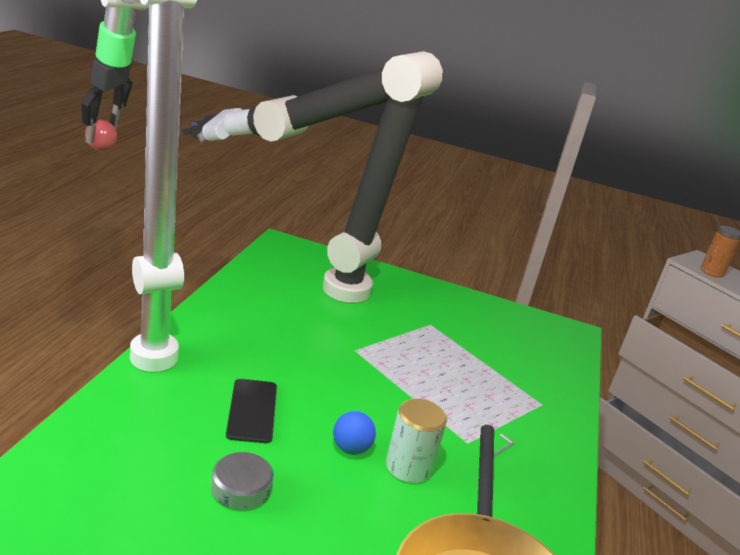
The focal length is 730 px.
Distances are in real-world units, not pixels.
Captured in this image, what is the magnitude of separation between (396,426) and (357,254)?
1.595 feet

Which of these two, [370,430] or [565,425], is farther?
[565,425]

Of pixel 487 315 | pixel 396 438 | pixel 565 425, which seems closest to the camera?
pixel 396 438

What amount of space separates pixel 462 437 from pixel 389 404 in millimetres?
138

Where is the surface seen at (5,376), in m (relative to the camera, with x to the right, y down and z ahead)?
(-1.195, 0.323, 2.388)

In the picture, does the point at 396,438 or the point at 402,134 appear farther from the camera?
the point at 402,134

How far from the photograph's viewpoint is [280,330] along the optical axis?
1408 millimetres

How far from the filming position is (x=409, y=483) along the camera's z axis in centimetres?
110.6

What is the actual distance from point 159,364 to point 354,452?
1.206 ft

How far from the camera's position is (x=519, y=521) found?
1.077 m

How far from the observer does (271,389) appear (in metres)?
1.231

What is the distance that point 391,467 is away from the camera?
3.633 ft

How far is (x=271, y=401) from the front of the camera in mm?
1203

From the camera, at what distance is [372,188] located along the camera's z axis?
4.699 feet

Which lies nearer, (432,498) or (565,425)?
(432,498)

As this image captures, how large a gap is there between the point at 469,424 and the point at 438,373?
5.71 inches

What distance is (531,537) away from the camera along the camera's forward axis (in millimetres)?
992

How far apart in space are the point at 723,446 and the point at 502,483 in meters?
1.235

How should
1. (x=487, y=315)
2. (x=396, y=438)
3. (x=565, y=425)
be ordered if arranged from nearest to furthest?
(x=396, y=438)
(x=565, y=425)
(x=487, y=315)

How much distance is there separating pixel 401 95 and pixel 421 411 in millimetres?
577

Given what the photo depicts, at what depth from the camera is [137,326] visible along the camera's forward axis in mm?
2764

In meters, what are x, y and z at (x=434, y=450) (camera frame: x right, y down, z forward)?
(0.095, 0.256, 1.081)

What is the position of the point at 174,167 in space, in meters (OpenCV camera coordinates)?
(-0.293, -0.164, 1.091)
